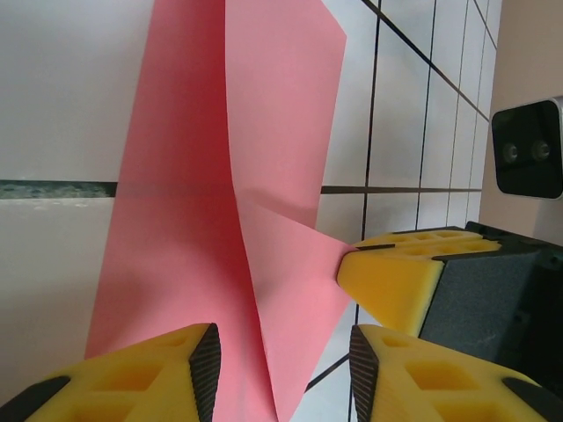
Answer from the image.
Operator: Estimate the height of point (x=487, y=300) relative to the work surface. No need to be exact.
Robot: 0.07 m.
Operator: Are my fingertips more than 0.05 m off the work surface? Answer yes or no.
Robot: No.
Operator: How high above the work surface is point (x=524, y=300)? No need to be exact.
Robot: 0.08 m.
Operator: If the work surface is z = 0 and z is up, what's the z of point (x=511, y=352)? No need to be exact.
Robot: 0.08 m.
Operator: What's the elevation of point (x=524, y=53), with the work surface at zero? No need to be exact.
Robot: 0.03 m.
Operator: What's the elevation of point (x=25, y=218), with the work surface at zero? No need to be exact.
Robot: 0.00 m.
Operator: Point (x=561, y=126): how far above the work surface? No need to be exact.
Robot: 0.09 m.
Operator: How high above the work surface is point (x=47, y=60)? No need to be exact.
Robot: 0.00 m.
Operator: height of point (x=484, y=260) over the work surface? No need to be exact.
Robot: 0.07 m.
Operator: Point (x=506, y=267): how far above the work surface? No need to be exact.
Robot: 0.08 m.
